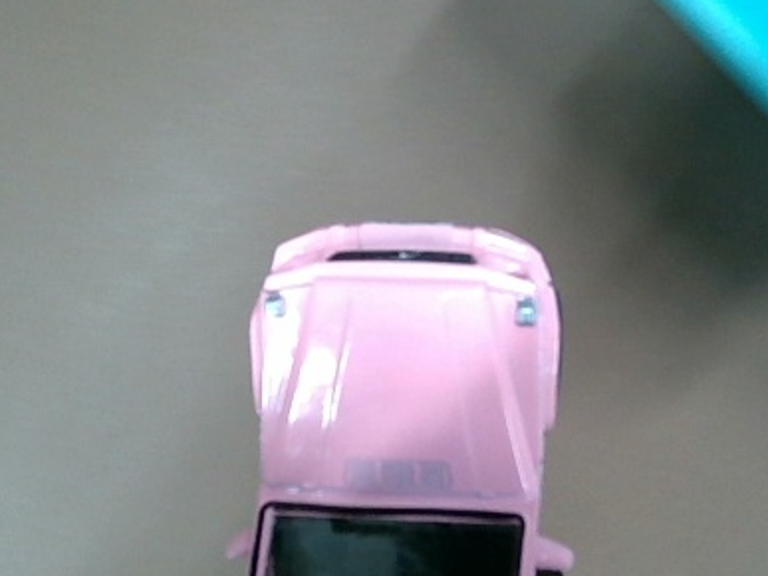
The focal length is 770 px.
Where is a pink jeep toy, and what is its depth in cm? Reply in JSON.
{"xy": [403, 336], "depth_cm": 12.8}
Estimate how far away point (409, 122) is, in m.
0.264
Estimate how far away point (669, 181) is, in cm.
26.6
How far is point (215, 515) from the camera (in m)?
0.334
